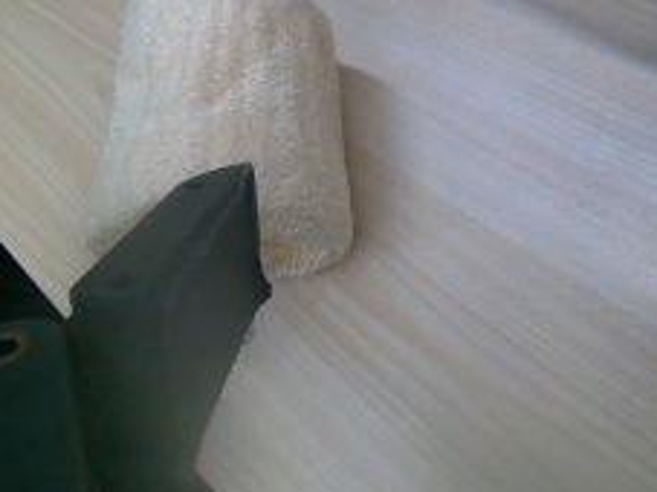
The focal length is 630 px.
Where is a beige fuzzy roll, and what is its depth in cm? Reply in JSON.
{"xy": [227, 79], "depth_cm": 15.8}
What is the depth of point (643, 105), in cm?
17.4
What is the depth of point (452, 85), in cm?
19.7
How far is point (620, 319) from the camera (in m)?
0.160
